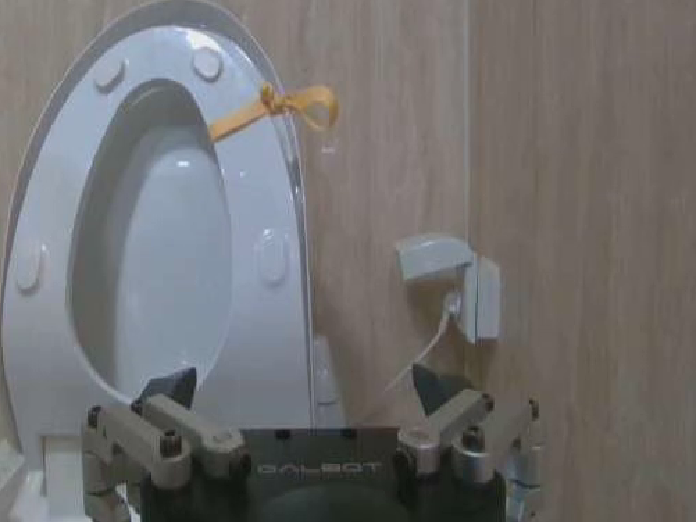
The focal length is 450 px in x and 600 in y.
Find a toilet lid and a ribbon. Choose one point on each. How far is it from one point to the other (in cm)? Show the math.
Toilet lid: pixel (156, 249), depth ~ 60.6 cm
Ribbon: pixel (292, 103), depth ~ 54.8 cm
Difference across the image ~ 22.7 cm
Depth difference = 60.6 - 54.8 = 5.8 cm
Straight-line distance = sqrt(difference across the image**2 + depth difference**2) = sqrt(22.7**2 + 5.8**2) = 23.4 cm
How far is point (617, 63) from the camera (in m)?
0.41
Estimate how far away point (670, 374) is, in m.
0.34
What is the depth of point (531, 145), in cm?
58.4
